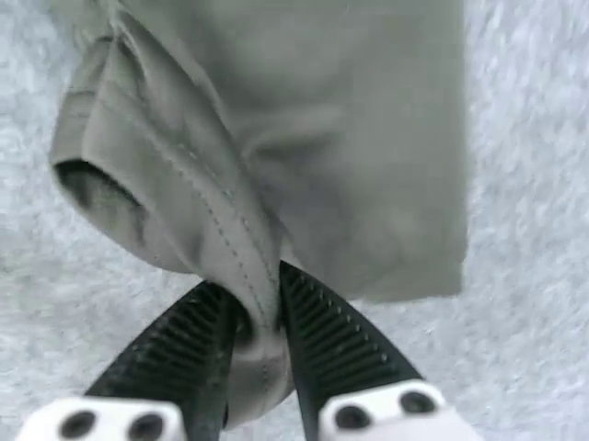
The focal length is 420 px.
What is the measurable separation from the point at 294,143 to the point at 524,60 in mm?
100

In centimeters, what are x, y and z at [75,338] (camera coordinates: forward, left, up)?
(21.7, 11.1, -6.4)

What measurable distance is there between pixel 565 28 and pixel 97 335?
25.6 centimetres

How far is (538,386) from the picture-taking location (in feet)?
0.895

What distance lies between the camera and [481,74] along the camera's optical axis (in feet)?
0.565

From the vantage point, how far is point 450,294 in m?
0.218

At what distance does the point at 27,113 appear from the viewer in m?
0.167

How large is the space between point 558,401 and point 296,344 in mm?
272

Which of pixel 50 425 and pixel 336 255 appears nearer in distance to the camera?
pixel 50 425

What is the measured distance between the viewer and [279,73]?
0.154 m

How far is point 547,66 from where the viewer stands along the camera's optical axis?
0.173m

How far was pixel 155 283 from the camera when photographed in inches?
8.12

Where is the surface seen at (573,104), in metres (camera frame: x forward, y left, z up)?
(0.181, -0.123, 0.048)

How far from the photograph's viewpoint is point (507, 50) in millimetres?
169

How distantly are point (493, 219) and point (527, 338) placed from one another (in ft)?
0.313

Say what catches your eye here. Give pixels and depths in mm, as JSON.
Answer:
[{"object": "olive shirt", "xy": [350, 137], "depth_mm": 167}]

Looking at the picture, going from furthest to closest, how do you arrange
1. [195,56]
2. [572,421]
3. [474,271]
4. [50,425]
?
[572,421] → [474,271] → [195,56] → [50,425]

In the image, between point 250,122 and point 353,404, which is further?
point 250,122
